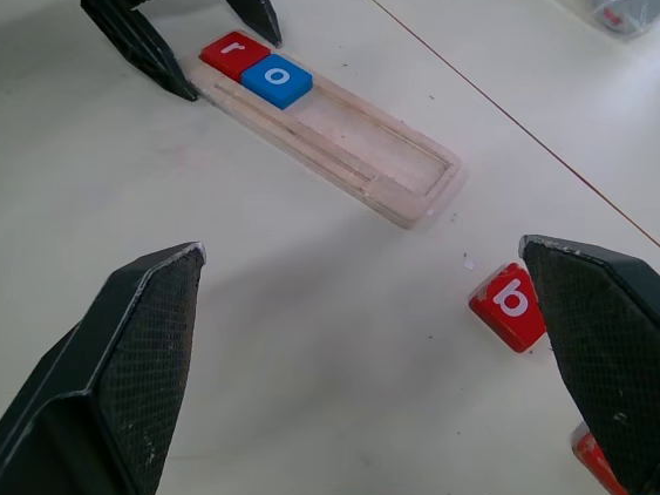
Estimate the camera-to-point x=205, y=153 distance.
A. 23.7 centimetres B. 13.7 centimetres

A

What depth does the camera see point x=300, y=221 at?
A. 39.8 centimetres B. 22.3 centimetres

B

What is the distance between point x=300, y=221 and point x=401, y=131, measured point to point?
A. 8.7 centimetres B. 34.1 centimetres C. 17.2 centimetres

A

